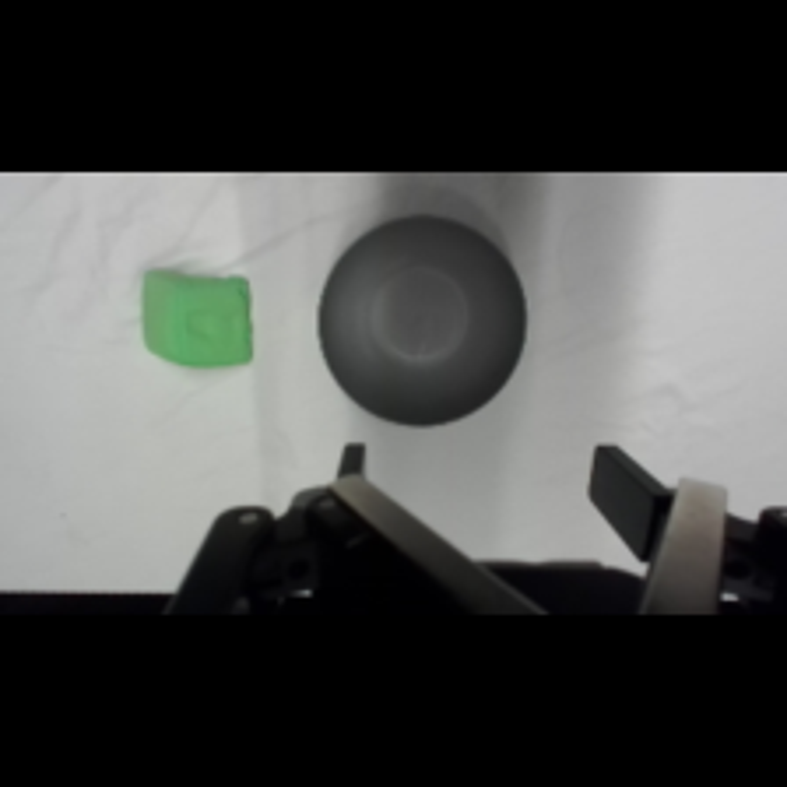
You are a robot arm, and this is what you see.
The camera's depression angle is 75°.
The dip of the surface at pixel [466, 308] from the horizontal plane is 19°.
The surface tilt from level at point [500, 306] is 59°.
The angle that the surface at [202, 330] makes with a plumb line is 52°.
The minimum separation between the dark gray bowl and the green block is 7.8 centimetres.
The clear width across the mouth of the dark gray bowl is 16.7 centimetres.
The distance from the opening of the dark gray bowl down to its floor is 5.0 centimetres.
